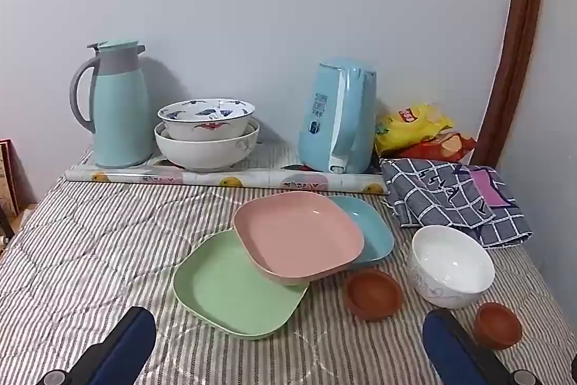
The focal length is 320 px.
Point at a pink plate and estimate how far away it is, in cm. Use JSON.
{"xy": [295, 238], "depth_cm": 40.2}
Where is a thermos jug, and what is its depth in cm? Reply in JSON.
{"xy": [117, 106], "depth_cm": 49.2}
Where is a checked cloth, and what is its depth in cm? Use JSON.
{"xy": [452, 199], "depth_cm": 51.2}
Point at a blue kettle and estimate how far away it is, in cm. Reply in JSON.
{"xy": [337, 116], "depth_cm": 51.3}
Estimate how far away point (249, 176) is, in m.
0.53
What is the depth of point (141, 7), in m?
0.49
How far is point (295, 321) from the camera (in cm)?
34.6
